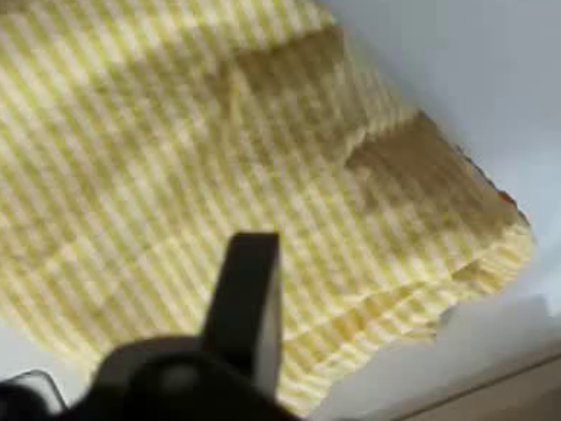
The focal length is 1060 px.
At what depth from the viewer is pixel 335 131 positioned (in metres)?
0.42

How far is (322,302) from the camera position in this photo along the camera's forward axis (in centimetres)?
43.0

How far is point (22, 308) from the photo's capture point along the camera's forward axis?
1.403 feet

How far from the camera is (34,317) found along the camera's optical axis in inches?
16.93

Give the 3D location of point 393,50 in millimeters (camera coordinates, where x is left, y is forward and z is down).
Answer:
(-52, 477, -73)

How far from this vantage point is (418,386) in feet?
1.83

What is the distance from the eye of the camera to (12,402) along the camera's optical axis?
11.2 cm

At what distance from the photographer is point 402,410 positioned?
56.2cm

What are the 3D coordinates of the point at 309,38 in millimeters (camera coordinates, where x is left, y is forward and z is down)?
(-12, 429, -70)

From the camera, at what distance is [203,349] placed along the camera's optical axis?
0.12 meters

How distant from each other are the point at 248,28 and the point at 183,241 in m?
0.09

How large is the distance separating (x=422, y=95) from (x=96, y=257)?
6.58 inches

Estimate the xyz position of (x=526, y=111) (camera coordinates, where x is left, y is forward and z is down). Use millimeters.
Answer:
(-119, 501, -48)

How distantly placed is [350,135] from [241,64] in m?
0.05

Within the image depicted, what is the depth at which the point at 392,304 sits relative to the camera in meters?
0.44
